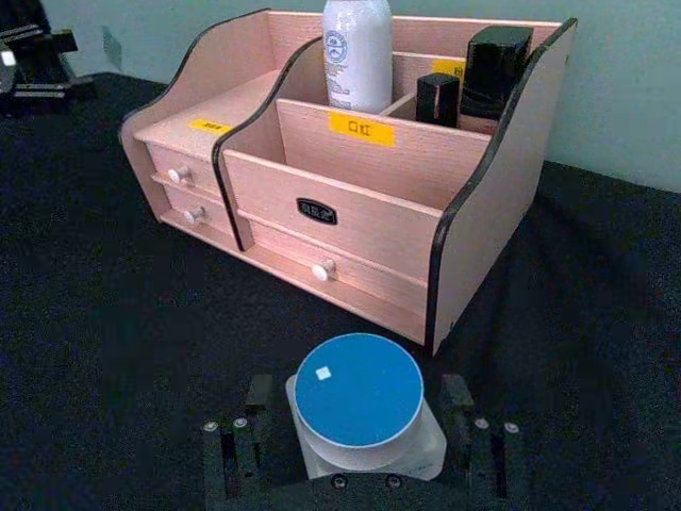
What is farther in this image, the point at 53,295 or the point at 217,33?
the point at 217,33

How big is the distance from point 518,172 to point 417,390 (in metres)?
0.173

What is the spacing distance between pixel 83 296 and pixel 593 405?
13.56 inches

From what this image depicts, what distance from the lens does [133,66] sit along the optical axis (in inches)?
30.12

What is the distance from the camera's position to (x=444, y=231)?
0.192 metres

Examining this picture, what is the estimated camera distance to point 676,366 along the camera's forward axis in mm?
224

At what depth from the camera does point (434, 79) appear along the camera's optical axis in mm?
252

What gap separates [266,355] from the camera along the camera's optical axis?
0.260m

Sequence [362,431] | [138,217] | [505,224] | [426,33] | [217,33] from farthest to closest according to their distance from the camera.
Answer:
[138,217] → [217,33] → [426,33] → [505,224] → [362,431]

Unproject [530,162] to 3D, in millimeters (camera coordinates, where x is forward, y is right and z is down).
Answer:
(288, 133, -64)

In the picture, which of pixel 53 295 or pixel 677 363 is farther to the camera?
pixel 53 295

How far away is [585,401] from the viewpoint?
0.706ft

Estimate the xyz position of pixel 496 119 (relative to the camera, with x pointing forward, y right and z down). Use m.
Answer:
(0.237, 0.090, -0.077)

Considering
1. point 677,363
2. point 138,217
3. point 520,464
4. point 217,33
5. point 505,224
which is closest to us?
point 520,464

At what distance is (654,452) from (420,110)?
218 mm

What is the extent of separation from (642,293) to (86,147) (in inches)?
24.04

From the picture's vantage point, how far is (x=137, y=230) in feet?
1.245

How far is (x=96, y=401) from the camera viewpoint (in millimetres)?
246

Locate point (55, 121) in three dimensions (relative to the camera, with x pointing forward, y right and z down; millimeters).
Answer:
(627, -427, -202)

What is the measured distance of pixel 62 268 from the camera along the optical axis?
0.346 m

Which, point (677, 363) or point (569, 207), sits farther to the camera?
point (569, 207)

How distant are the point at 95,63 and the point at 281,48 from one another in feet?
2.082

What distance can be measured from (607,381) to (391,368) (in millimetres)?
132
